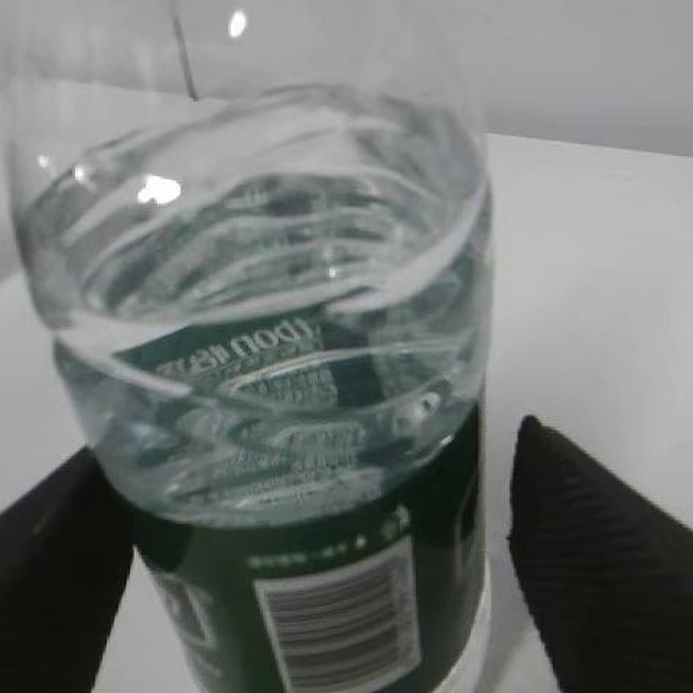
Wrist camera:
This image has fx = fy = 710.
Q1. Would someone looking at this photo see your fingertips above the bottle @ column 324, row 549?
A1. Yes.

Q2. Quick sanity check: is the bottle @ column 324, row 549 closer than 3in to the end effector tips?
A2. Yes.

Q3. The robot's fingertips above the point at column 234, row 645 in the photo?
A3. Yes.

